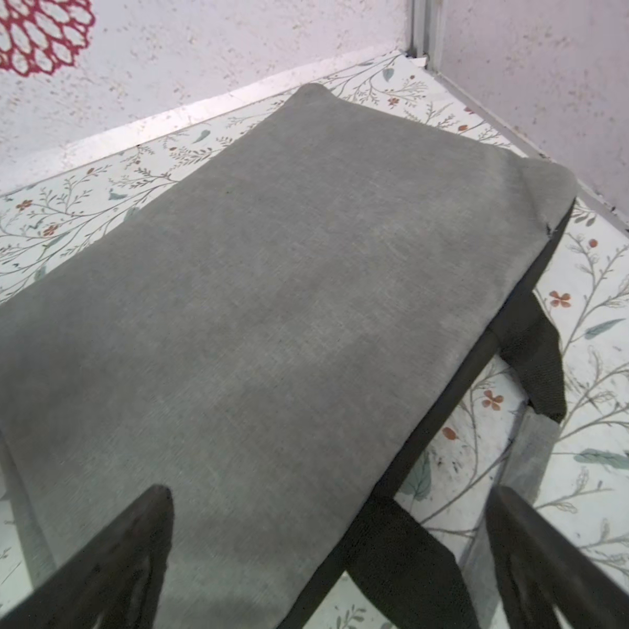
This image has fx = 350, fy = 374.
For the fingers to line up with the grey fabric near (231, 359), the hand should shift 0.06 m to the left.
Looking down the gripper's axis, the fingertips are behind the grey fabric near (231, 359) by 0.12 m.
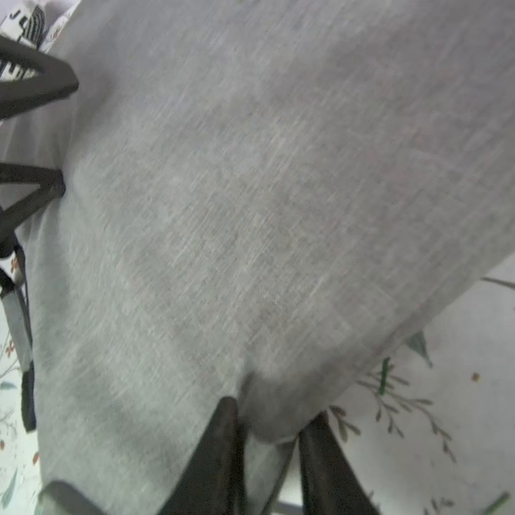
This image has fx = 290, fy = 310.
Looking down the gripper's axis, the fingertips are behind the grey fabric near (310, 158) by 0.04 m.
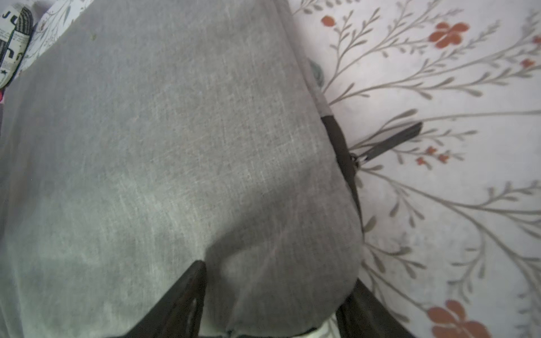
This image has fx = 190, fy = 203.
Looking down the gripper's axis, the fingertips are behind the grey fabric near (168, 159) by 0.03 m.
